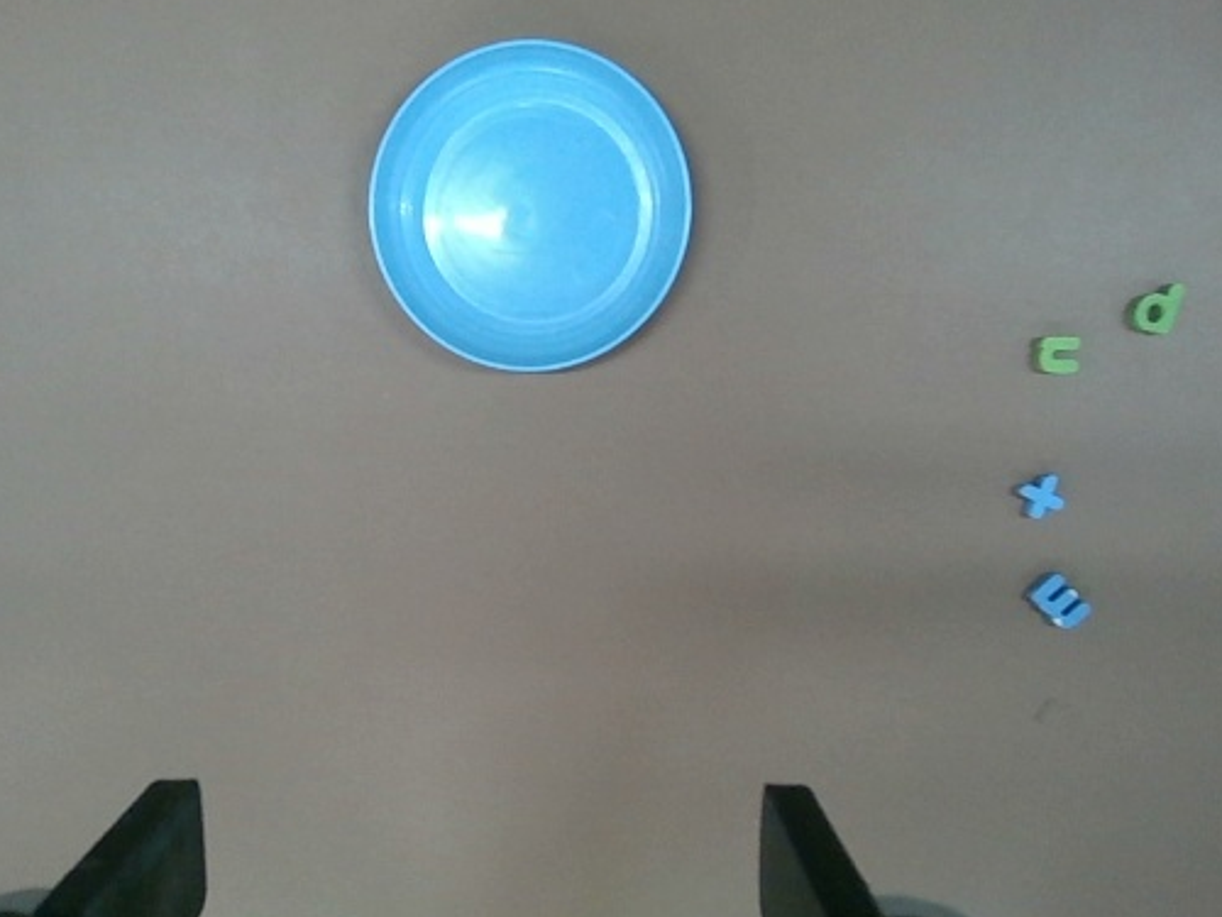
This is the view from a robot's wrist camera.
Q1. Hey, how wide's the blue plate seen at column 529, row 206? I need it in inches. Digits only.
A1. 8

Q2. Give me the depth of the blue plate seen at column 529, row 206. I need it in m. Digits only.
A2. 0.60

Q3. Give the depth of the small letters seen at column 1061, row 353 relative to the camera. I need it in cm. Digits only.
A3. 61

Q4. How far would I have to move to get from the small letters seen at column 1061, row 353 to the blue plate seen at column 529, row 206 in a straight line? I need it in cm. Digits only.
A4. 36

